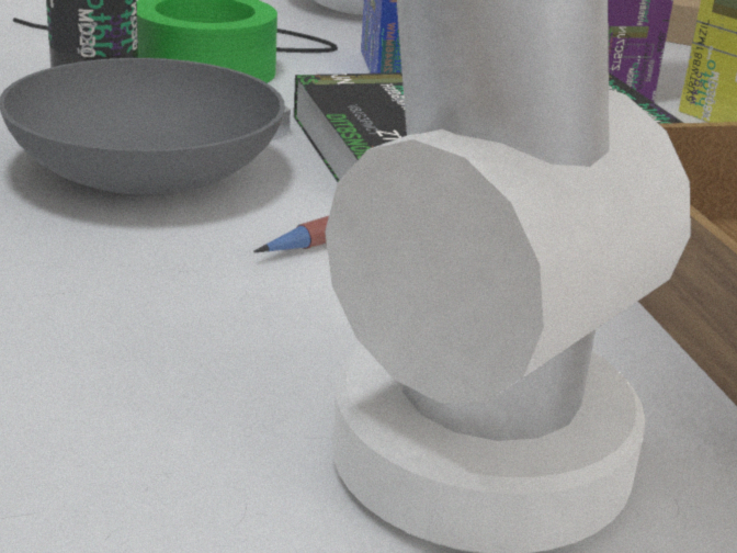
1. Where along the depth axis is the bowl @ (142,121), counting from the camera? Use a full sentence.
The image puts the bowl @ (142,121) at a depth of 29.1 inches.
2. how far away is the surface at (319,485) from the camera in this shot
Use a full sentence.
The distance between the camera and the surface at (319,485) comes out to 17.1 inches.
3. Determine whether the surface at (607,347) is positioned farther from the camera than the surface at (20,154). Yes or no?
No
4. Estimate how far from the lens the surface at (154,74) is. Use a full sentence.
From the lens, the surface at (154,74) is about 29.5 inches away.
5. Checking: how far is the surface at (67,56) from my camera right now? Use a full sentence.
The surface at (67,56) lies at roughly 30.0 inches from the camera.
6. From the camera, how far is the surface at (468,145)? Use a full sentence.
Measured from the camera, the surface at (468,145) is 14.0 inches away.
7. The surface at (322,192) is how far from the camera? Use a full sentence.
By my estimate, the surface at (322,192) is 27.0 inches from the camera.
